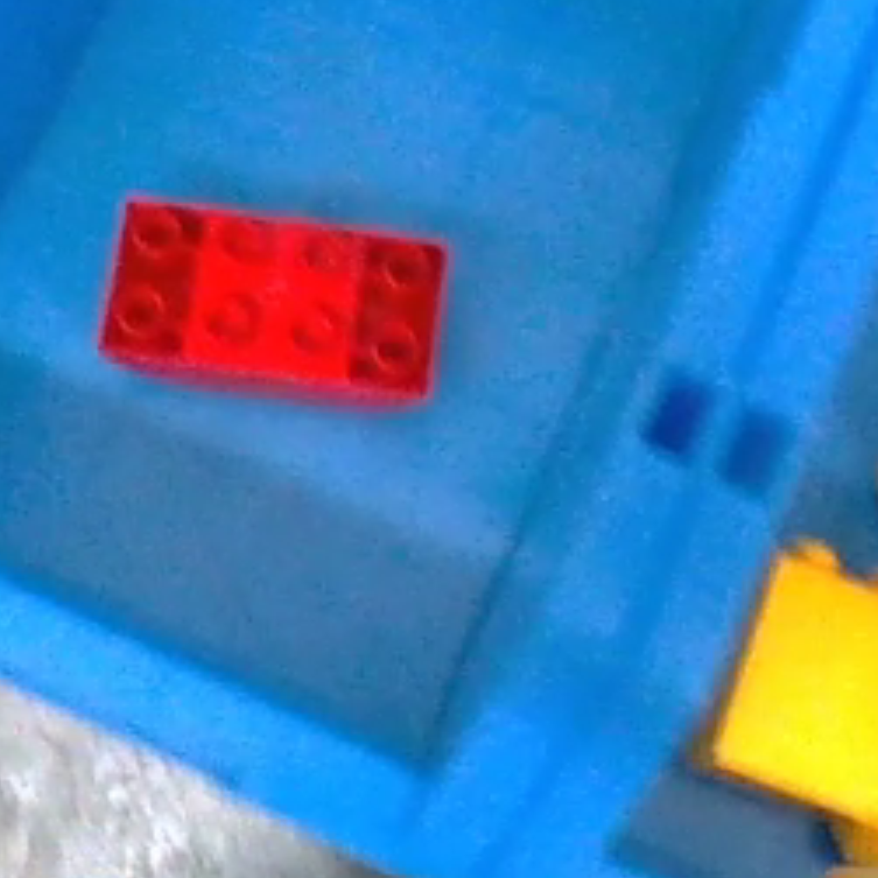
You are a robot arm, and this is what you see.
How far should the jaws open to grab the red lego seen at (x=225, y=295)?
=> Best guess: 3.3 centimetres.
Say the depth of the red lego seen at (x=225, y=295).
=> The red lego seen at (x=225, y=295) sits about 26.2 centimetres away.
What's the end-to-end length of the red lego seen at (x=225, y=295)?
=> 6.3 centimetres or so.
